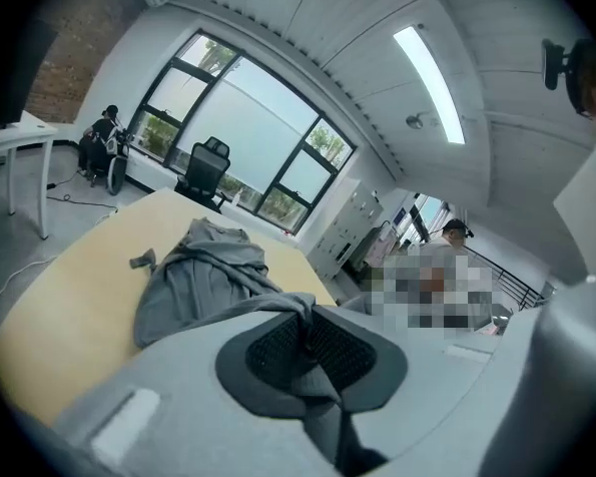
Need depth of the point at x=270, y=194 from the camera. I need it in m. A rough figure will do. 2.55 m
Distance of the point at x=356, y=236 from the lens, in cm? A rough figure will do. 261 cm
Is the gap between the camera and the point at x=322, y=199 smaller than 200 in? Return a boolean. true
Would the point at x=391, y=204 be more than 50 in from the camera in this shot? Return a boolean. true
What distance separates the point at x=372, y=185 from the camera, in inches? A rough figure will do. 108 in
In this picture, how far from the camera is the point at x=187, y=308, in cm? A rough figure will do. 28 cm
